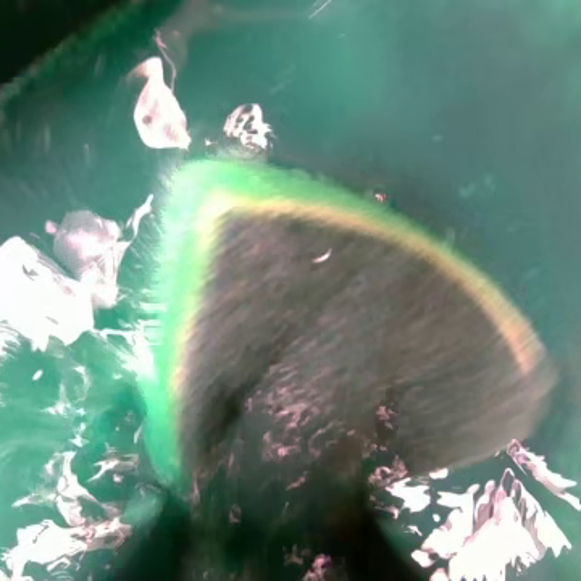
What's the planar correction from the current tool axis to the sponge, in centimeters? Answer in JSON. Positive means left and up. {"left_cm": -1.3, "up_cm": 2.8}
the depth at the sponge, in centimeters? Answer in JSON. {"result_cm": 8.3}
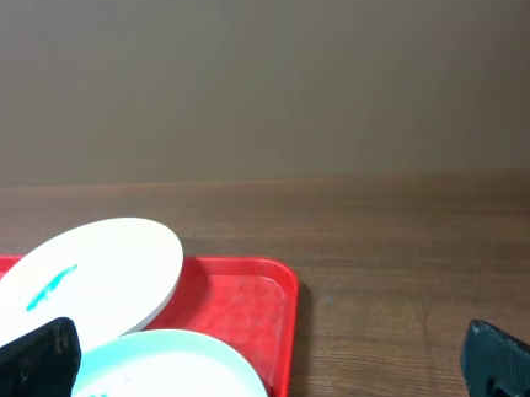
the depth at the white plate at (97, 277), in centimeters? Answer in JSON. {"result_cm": 41.7}
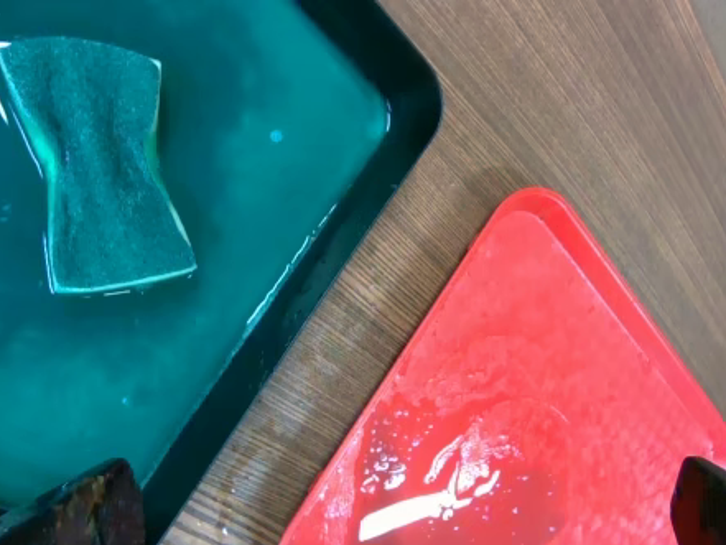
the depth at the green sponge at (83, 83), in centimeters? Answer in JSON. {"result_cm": 18.8}
